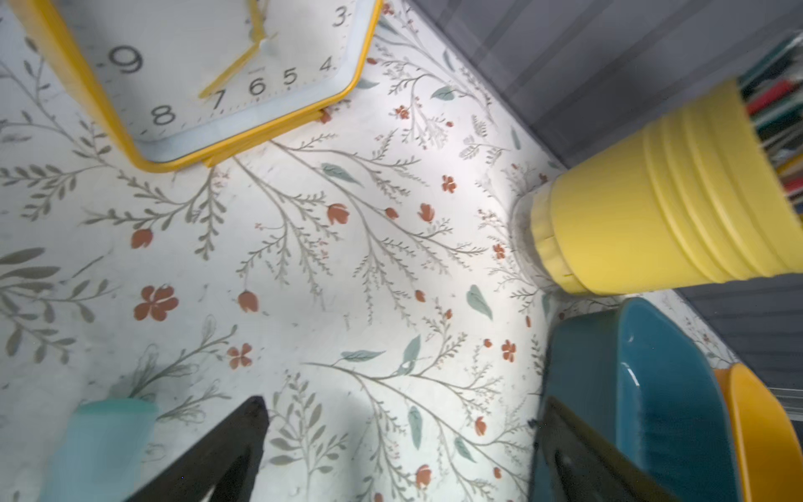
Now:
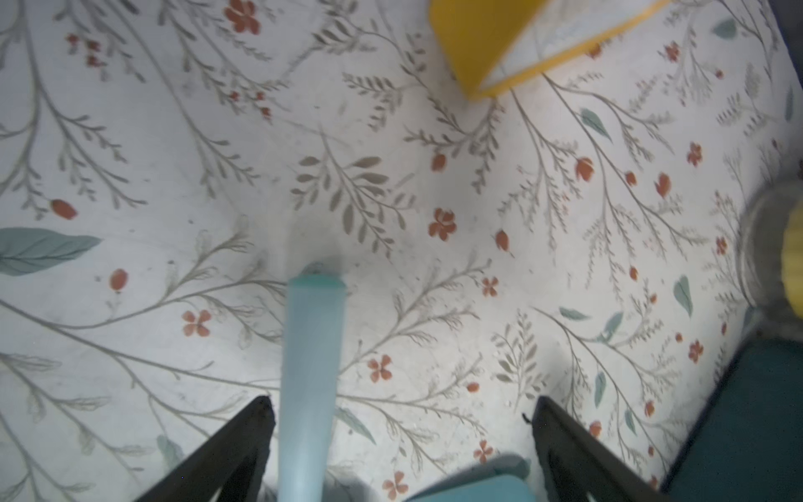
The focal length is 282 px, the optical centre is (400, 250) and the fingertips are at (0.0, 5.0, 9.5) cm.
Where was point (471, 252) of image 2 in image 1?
[204, 324]
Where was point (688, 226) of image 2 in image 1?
[462, 242]
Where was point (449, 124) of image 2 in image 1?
[153, 198]
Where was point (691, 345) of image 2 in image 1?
[502, 347]
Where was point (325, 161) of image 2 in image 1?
out of view
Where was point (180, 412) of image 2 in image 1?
out of view
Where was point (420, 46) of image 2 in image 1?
[99, 130]
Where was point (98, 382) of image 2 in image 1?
out of view
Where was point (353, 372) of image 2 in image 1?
out of view
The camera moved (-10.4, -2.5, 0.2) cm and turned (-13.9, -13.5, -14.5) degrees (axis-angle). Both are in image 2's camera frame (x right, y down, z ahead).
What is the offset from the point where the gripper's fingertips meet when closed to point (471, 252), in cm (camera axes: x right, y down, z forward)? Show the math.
In image 1: (204, 324)
Lens distortion: small
With the camera's turn undone = (204, 324) rotated by (13.9, 13.5, 14.5) degrees = (289, 213)
Disparity in x = 289 - 471 = -182 px
Pixels from centre = 289 - 400 = -111 px
Depth = (focal length * move right - pixels from centre * move ahead) / disparity = (282 * (-10.4) - (-111) * 0.2) / (-182) = (-2932.8 - (-22.2)) / (-182) = -2910.6 / (-182) = 16.0 cm
Right of the camera = (x - centre x) * depth / focal length = (471 - 400) * 16.0 / 282 = 4.0 cm
Down from the camera = (y - centre y) * depth / focal length = (252 - 250) * 16.0 / 282 = 0.1 cm
Offset = (right, down, depth) - fingertips = (4.0, 0.1, 16.0) - (0.0, 5.0, 9.5) = (4.0, -4.9, 6.5) cm
If I closed now, would that point be between the fingertips? no
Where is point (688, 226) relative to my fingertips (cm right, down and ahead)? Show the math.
In image 1: (462, 242)
Lens distortion: small
With the camera's turn undone = (462, 242) rotated by (13.9, 13.5, 14.5) degrees = (549, 195)
Disparity in x = 549 - 688 = -139 px
Pixels from centre = 549 - 400 = 149 px
Depth = (focal length * move right - pixels from centre * move ahead) / disparity = (282 * (-10.4) - 149 * 0.2) / (-139) = (-2932.8 - 29.8) / (-139) = -2962.6 / (-139) = 21.3 cm
Right of the camera = (x - centre x) * depth / focal length = (688 - 400) * 21.3 / 282 = 21.8 cm
Down from the camera = (y - centre y) * depth / focal length = (226 - 250) * 21.3 / 282 = -1.8 cm
Offset = (right, down, depth) - fingertips = (21.8, -1.8, 21.3) - (0.0, 5.0, 9.5) = (21.8, -6.8, 11.8) cm
If I closed now, would that point be between the fingertips? no
